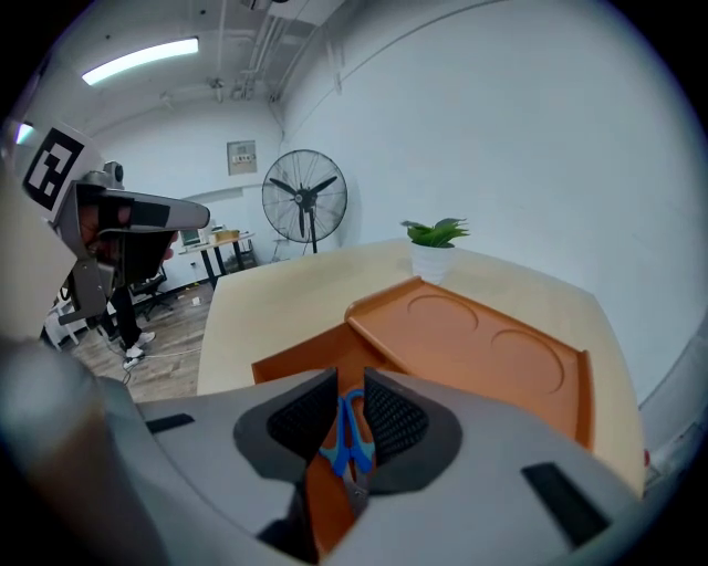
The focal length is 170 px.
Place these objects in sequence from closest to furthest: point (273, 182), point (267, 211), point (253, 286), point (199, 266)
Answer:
point (253, 286) < point (273, 182) < point (267, 211) < point (199, 266)

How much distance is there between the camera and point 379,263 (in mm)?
540

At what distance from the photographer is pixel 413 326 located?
0.164m

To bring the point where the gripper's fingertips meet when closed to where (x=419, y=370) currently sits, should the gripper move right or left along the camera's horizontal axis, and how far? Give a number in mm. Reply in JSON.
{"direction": "right", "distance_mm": 57}

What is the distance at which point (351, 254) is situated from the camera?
0.637m

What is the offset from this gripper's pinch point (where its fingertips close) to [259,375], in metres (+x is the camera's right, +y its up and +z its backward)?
(-0.084, -0.031, -0.028)

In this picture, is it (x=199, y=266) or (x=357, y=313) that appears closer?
(x=357, y=313)

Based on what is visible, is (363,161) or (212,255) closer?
(363,161)

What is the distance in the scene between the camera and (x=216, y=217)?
6.461ft

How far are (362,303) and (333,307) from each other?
0.474 feet

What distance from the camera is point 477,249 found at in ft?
2.184

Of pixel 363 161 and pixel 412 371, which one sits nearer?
pixel 412 371

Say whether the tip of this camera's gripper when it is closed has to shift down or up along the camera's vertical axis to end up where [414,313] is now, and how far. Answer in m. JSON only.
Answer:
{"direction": "up", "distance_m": 0.022}

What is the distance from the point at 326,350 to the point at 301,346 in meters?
0.029

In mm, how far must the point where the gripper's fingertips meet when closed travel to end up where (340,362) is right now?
85

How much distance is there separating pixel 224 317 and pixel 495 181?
3.289 feet

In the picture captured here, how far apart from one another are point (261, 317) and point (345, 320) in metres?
0.203

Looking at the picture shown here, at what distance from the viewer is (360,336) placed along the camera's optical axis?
0.191m

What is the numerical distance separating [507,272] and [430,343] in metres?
0.553

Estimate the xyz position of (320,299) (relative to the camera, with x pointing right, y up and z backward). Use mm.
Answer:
(-74, -27, -350)

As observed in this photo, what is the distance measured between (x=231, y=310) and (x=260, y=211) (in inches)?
104.59

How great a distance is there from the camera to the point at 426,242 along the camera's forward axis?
0.357 metres

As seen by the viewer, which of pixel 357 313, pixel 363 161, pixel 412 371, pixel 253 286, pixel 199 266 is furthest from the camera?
pixel 199 266

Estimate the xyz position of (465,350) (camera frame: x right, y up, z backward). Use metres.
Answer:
(0.099, -0.058, -0.130)

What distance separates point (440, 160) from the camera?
25.38 inches

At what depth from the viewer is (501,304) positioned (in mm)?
296

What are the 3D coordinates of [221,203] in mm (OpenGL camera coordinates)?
(-1977, 1225, -1942)
